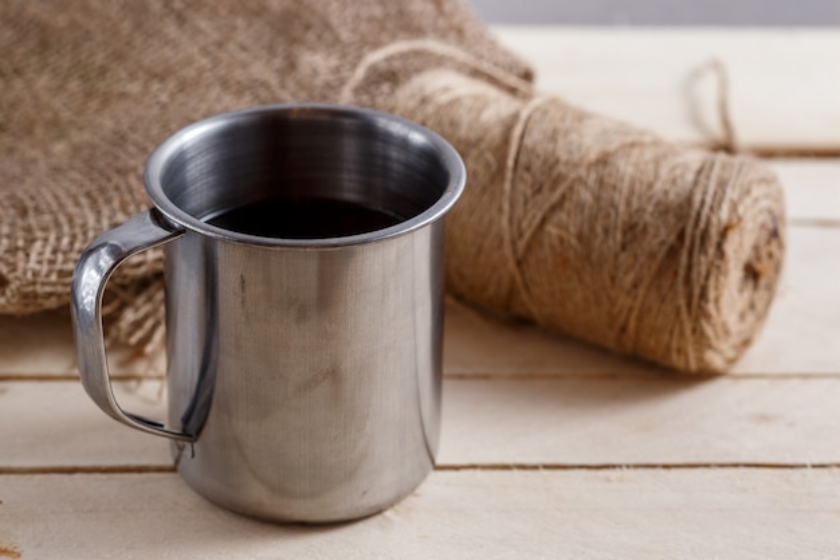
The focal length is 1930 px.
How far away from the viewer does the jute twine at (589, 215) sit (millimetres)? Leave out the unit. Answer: 579
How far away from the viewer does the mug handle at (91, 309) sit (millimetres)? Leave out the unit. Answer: 476
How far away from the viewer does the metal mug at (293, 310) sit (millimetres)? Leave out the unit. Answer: 482
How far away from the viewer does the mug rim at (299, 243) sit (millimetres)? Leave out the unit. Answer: 469
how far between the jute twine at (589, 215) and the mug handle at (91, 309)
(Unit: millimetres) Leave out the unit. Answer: 169
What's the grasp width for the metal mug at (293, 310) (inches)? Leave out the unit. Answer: 3.7
